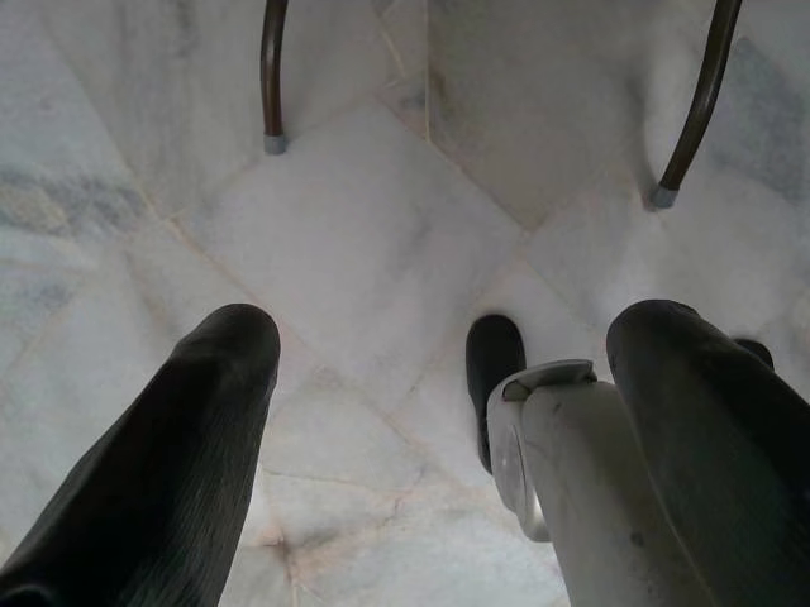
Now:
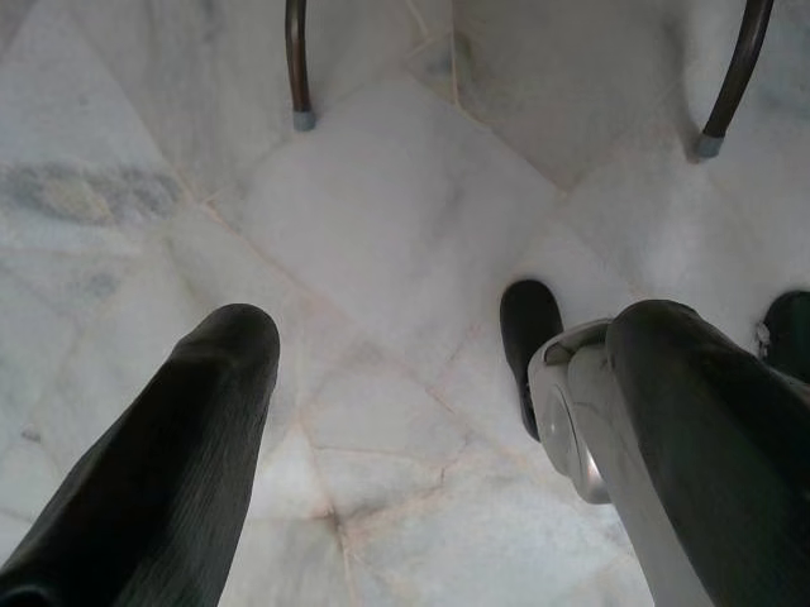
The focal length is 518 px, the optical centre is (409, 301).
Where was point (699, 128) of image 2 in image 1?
[656, 179]
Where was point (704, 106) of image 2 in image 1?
[661, 159]
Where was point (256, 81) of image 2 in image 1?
[229, 101]
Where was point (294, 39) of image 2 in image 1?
[269, 63]
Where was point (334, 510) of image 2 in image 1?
[284, 538]
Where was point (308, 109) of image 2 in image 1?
[279, 133]
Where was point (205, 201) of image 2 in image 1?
[169, 218]
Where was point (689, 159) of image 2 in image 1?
[645, 208]
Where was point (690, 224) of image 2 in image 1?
[645, 270]
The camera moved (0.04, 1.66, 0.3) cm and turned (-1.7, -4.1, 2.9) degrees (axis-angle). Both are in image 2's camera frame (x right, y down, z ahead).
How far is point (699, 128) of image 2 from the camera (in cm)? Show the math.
In image 1: (656, 179)
Lens distortion: small
Without the rotation = (656, 179) rotated by (1.7, 4.1, -2.9) degrees = (698, 144)
Parallax in y = 144 − 128 = 16 px
Pixels from centre = 144 − 301 = -157 px
Depth = (focal length × move down − pixels from centre × move ahead) / parallax = (518 × 1.66 − (-157) × 0.3) / 16 = (859.88 − (-47.1)) / 16 = 906.98 / 16 = 56.7 cm
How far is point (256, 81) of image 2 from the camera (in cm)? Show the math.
In image 1: (229, 101)
Lens distortion: small
Without the rotation = (229, 101) rotated by (1.7, 4.1, -2.9) degrees = (258, 96)
Parallax in y = 96 − 81 = 15 px
Pixels from centre = 96 − 301 = -205 px
Depth = (focal length × move down − pixels from centre × move ahead) / parallax = (518 × 1.66 − (-205) × 0.3) / 15 = (859.88 − (-61.5)) / 15 = 921.38 / 15 = 61.4 cm
